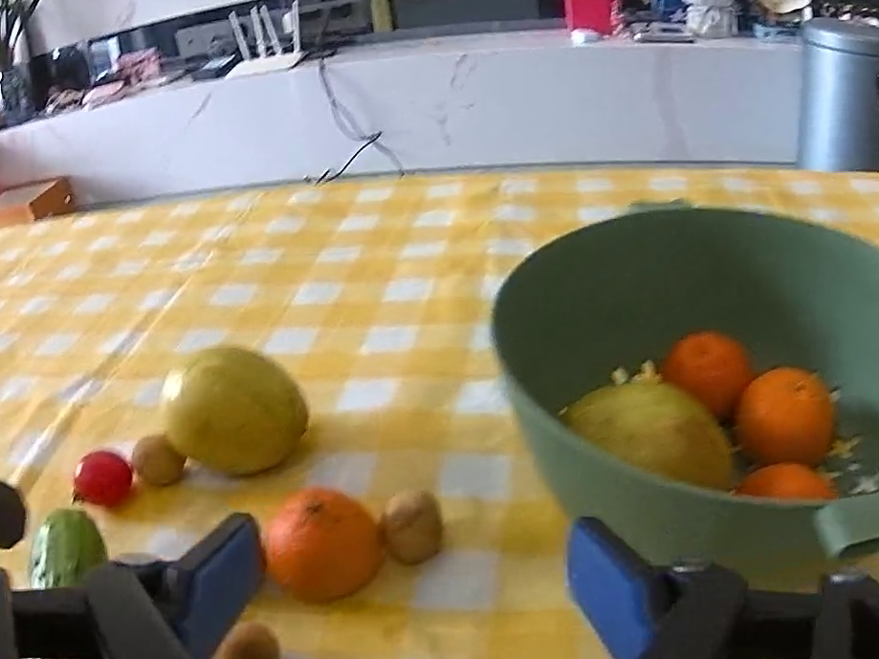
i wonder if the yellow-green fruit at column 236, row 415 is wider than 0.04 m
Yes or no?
yes
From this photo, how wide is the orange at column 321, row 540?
about 0.043 m
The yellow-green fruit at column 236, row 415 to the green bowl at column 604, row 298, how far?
about 0.175 m
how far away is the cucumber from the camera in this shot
about 0.256 m
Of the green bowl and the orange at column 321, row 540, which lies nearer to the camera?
the orange
